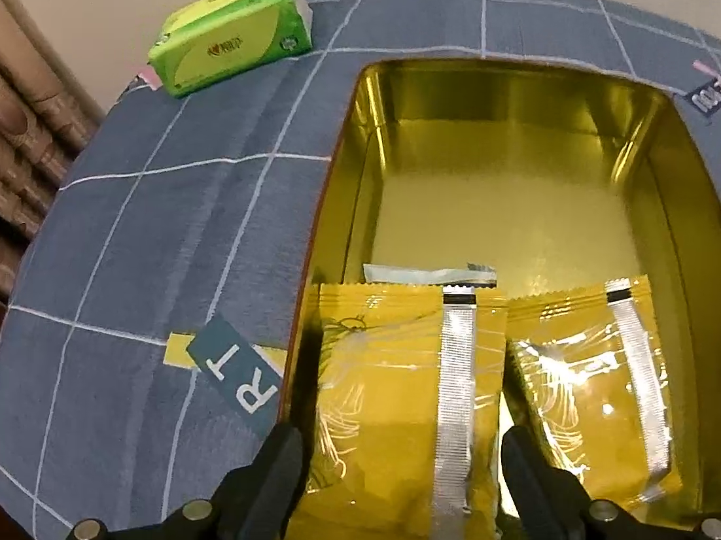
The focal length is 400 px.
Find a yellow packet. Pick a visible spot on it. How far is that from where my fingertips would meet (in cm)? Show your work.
Where the fingertips would meet: at (399, 426), depth ≈ 13.1 cm
Yellow packet: at (375, 492), depth ≈ 12.1 cm
Forward = object depth − fingertip depth = 12.1 − 13.1 = -1.0 cm
Right of the fingertips ≈ -0.8 cm
Down from the fingertips ≈ 2.0 cm
Straight-line distance = √(forward² + right² + down²) = √((-1.0)² + (-0.8)² + 2.0²) = 2.4 cm
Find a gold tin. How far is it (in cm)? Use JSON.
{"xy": [557, 176], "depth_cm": 20.3}
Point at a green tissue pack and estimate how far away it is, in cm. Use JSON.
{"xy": [245, 25], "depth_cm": 23.6}
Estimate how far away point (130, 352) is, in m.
0.193
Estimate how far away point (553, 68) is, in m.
0.175
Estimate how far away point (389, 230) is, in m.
0.199
